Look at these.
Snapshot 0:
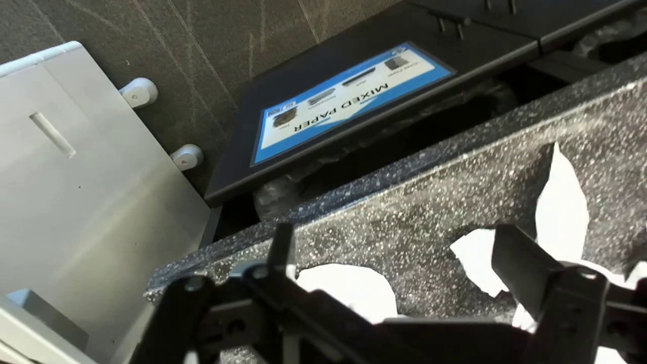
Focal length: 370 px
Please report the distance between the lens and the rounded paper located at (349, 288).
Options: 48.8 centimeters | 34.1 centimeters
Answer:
34.1 centimeters
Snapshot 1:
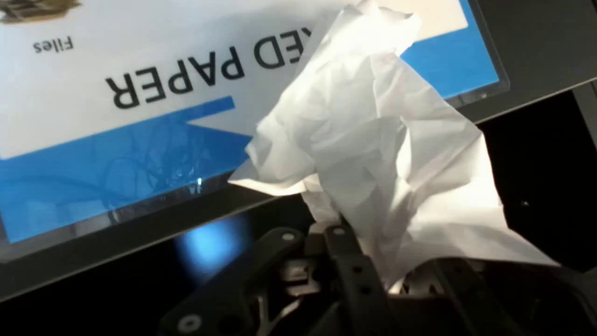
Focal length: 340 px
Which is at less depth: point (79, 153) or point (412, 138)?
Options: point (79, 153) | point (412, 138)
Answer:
point (412, 138)
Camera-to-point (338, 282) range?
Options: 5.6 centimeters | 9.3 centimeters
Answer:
9.3 centimeters
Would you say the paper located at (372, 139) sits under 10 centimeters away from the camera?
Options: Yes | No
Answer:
No
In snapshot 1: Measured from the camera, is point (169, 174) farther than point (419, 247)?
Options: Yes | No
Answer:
Yes
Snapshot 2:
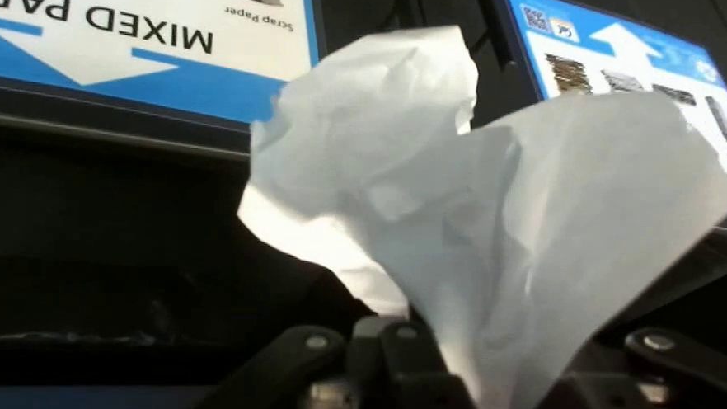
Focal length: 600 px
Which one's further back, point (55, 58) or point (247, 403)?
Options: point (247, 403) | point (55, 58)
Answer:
point (55, 58)
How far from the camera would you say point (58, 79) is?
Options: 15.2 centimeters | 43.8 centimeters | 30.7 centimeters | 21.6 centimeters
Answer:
30.7 centimeters
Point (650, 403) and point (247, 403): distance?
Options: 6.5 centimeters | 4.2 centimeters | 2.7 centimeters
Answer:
6.5 centimeters
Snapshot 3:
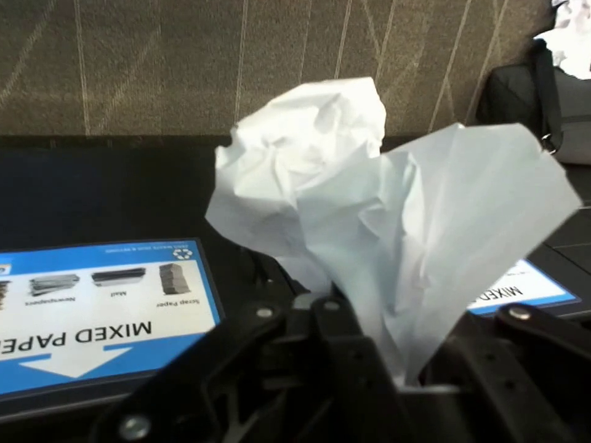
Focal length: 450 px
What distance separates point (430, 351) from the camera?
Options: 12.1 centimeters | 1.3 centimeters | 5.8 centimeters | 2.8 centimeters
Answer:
12.1 centimeters
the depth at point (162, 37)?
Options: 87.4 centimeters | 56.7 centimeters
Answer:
87.4 centimeters
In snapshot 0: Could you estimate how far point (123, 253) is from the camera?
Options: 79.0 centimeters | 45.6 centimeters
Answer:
79.0 centimeters
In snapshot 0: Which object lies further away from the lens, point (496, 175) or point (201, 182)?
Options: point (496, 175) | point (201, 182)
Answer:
point (201, 182)
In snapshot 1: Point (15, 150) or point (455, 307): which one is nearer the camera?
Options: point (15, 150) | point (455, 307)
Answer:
point (455, 307)
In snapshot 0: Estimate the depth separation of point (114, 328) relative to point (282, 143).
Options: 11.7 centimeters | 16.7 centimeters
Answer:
16.7 centimeters
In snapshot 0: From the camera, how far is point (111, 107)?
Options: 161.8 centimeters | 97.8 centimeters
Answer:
97.8 centimeters
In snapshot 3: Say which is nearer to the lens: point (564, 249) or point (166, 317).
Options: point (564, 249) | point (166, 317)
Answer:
point (166, 317)
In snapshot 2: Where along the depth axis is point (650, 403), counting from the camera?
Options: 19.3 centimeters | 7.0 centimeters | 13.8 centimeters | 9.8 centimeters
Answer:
9.8 centimeters
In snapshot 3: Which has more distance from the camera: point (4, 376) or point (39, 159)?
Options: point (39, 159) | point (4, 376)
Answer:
point (39, 159)
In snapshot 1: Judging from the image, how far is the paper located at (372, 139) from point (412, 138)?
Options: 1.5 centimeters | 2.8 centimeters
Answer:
1.5 centimeters
